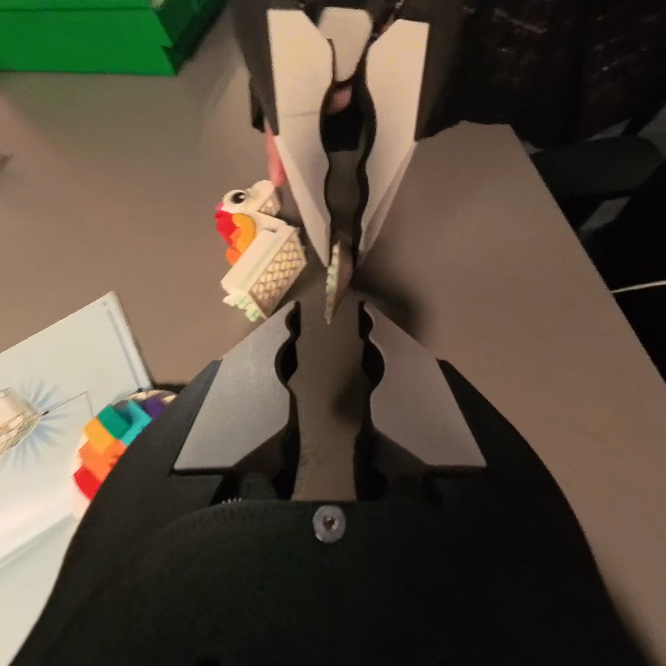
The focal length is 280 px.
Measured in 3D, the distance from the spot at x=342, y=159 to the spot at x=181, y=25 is 8.8 inches.
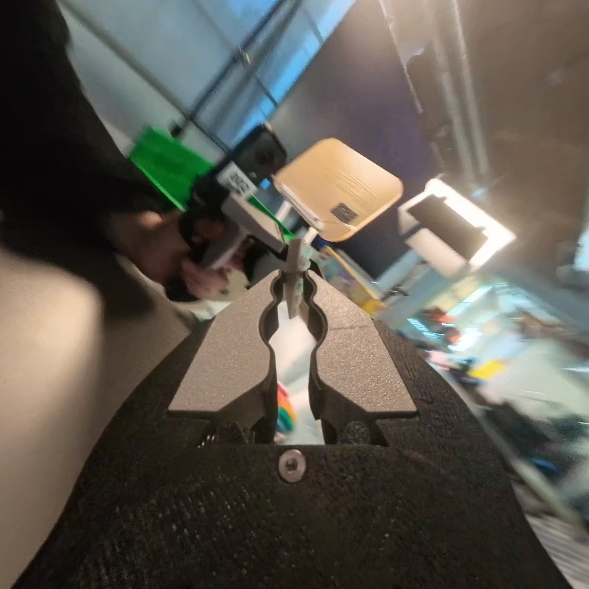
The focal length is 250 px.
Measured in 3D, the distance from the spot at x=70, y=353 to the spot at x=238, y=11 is 121.9 inches.
